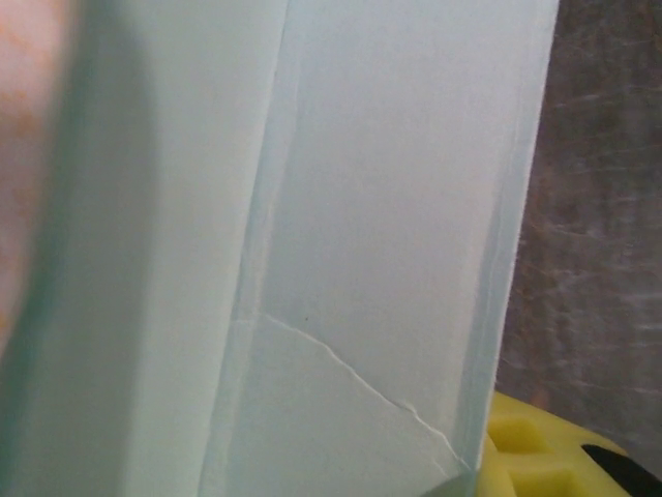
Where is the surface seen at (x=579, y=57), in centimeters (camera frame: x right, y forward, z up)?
(14.5, 23.0, 11.0)

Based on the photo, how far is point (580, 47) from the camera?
0.232m

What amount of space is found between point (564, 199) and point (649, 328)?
72mm

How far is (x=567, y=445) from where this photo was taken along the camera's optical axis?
0.062 m

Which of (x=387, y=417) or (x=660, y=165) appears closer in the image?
(x=387, y=417)

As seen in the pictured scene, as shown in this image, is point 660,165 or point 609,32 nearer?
point 660,165

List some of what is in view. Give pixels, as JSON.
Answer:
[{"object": "box", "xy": [361, 227]}]

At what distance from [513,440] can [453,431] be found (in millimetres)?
19

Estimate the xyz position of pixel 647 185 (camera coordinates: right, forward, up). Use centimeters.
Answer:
(15.4, 19.4, 3.1)

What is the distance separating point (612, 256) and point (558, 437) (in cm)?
16.4

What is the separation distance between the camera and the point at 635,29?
0.219m

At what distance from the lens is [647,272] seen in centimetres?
18.3

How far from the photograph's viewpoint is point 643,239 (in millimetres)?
187

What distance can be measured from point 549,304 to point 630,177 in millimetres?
74

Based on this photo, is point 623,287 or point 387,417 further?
point 623,287

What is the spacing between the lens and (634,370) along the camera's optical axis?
0.174 m

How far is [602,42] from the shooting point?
0.742 ft

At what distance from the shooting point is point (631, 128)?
0.205 meters
